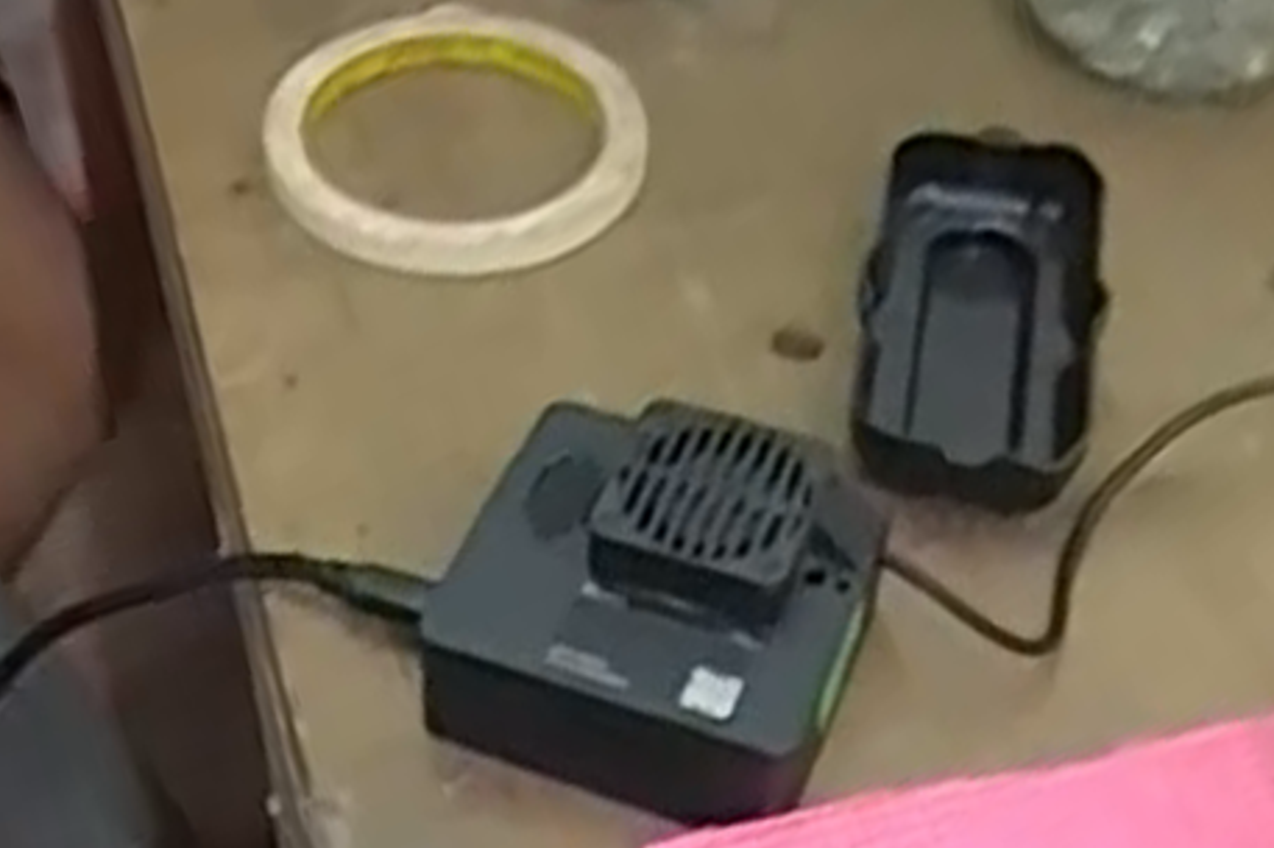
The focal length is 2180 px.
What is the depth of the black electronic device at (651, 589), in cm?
43.8
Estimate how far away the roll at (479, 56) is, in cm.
56.8
